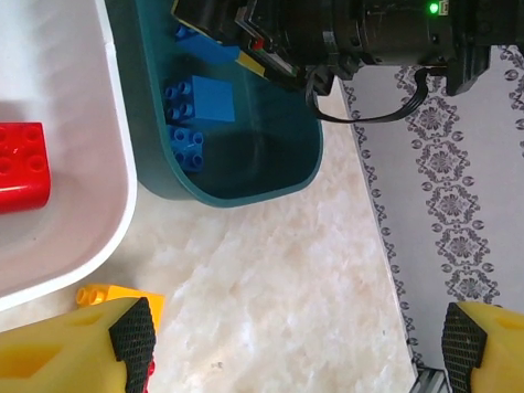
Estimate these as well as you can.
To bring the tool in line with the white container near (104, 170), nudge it left.
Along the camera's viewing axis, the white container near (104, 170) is 9 inches out.
